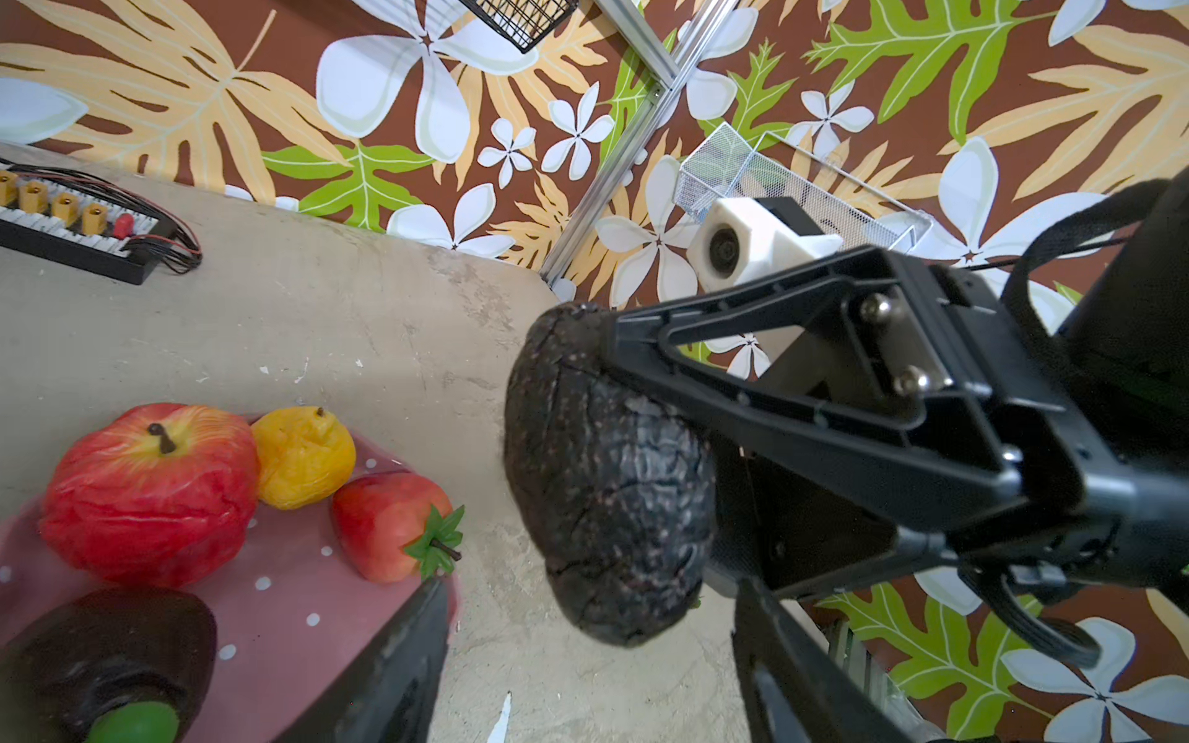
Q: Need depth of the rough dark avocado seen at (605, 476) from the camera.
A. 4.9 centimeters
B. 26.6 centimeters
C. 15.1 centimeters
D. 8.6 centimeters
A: D.
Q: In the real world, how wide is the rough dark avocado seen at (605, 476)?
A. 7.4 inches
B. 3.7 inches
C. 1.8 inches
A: C.
